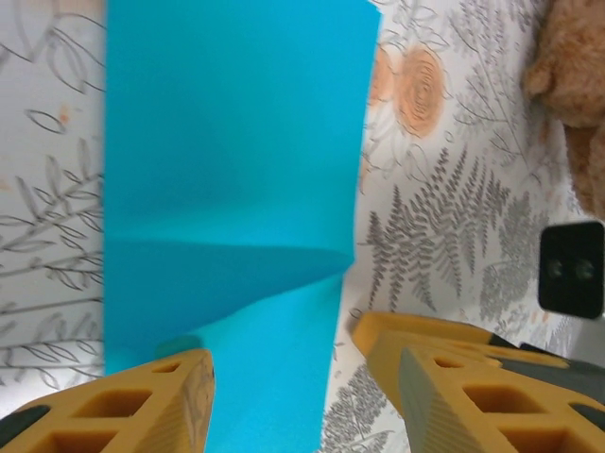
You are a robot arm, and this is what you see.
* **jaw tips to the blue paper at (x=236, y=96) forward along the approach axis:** 5.1 cm.
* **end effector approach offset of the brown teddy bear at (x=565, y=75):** 17.0 cm.
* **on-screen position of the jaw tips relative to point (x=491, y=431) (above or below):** Above.
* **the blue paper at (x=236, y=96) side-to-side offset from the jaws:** Left by 2.1 cm.
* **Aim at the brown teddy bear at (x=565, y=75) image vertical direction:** Up.
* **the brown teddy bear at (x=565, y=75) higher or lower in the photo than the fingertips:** Higher.
